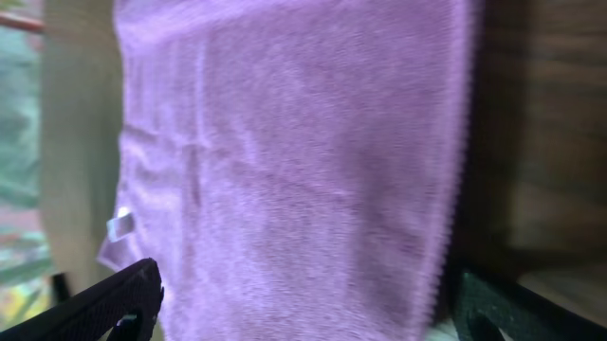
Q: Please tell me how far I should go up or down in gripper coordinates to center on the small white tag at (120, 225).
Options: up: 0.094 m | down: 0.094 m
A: down: 0.094 m
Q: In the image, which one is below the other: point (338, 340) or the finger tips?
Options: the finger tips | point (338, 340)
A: point (338, 340)
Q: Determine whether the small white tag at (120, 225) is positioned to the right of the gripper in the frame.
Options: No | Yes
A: No
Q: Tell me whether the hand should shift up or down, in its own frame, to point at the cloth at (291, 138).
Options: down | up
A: up
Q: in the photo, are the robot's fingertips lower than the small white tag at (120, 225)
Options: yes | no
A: yes
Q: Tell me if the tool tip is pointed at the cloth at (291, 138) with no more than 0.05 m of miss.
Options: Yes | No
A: Yes
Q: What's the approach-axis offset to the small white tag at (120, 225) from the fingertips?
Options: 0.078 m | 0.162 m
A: 0.162 m
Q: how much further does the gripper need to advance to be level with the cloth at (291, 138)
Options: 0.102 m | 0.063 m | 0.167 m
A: 0.063 m
